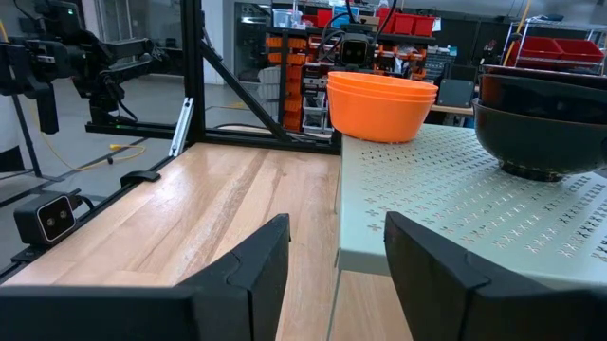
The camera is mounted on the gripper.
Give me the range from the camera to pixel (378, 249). 14.2 cm
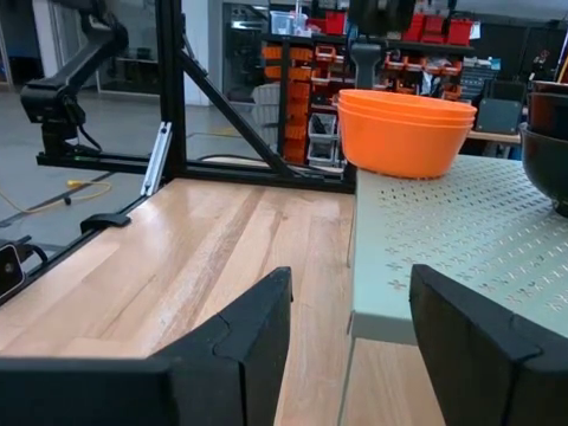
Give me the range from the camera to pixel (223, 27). 453.1 cm
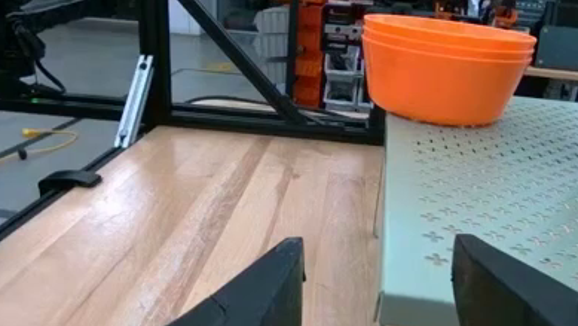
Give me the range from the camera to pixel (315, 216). 53.2 cm
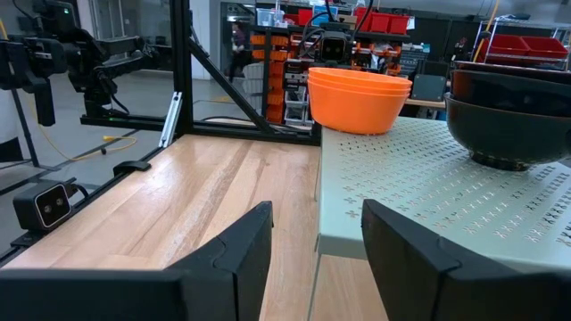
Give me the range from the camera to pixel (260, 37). 302.1 cm
